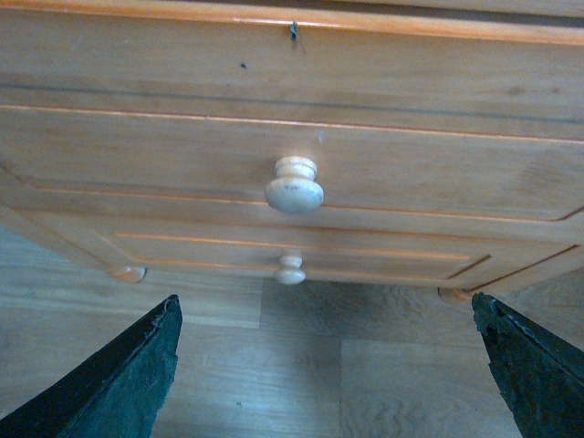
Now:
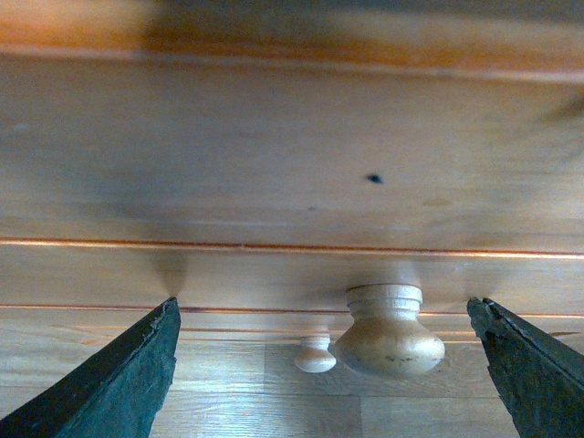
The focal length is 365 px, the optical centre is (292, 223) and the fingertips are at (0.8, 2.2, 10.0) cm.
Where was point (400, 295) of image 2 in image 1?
[299, 162]
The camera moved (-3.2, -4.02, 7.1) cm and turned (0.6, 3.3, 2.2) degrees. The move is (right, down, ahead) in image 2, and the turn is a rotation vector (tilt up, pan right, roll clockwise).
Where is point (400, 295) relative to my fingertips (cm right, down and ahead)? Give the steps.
In image 1: (299, 162)
Lens distortion: small
Corrected for the turn = (299, 162) rotated by (-0.6, -3.3, -2.2) degrees = (276, 166)
Disparity in y = 166 - 295 = -129 px
Pixels from centre = 166 - 223 = -57 px
Depth = (focal length · move down - pixels from centre · move ahead) / disparity = (365 · (-4.02) - (-57) · 7.1) / (-129) = (-1467.3 - (-404.7)) / (-129) = -1062.6 / (-129) = 8.2 cm
Right of the camera = (x - centre x) · depth / focal length = (400 - 292) · 8.2 / 365 = 2.4 cm
Down from the camera = (y - centre y) · depth / focal length = (295 - 223) · 8.2 / 365 = 1.6 cm
From the fingertips = (right, down, depth) - fingertips = (2.4, 1.6, 8.2) - (0.8, 2.2, 10.0) = (1.6, -0.6, -1.8) cm
Between the fingers? maybe
